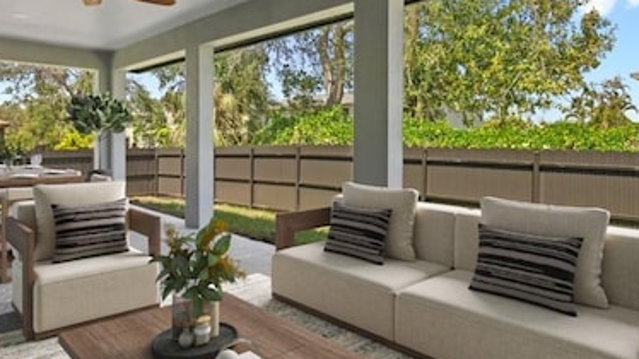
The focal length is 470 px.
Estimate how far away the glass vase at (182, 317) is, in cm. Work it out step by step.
Edges: (181, 294), (183, 347)
Physical size ≈ 22.9 cm
Size in pixels = √((183 − 181)² + (347 − 294)²) = 53 px
Depth = focal length × physical size ÷ size in pixels = 470 × 22.9 ÷ 53 = 203.1 cm
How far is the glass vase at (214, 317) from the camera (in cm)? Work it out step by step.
Edges: (214, 301), (213, 338)
Physical size ≈ 16.6 cm
Size in pixels = √((214 − 213)² + (338 − 301)²) = 37 px
Depth = focal length × physical size ÷ size in pixels = 470 × 16.6 ÷ 37 = 210.9 cm
